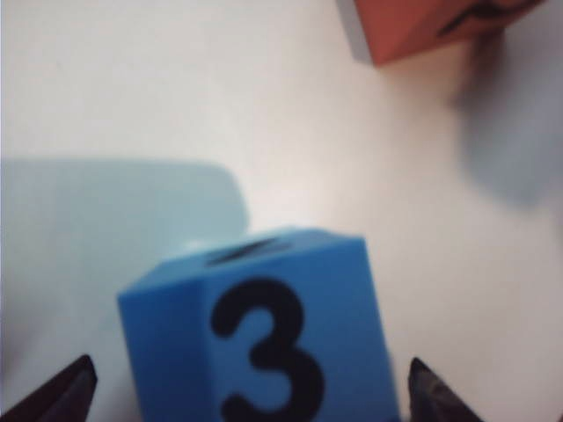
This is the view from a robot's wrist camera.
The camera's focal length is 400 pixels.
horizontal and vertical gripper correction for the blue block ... 0.4cm to the right and 2.1cm up.
